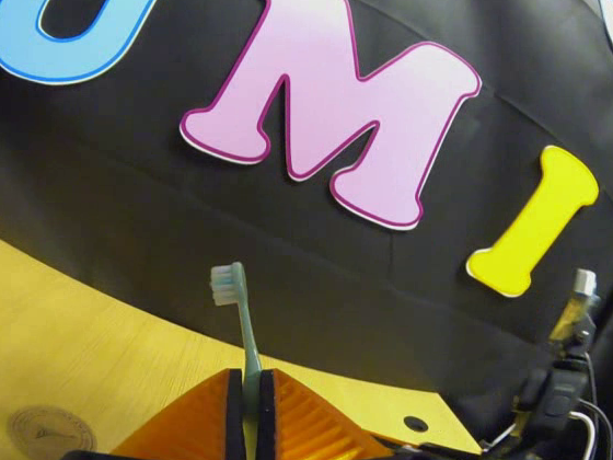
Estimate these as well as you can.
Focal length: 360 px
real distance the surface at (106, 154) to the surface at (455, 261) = 58 centimetres
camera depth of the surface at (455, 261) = 56 centimetres
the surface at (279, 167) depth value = 46 centimetres
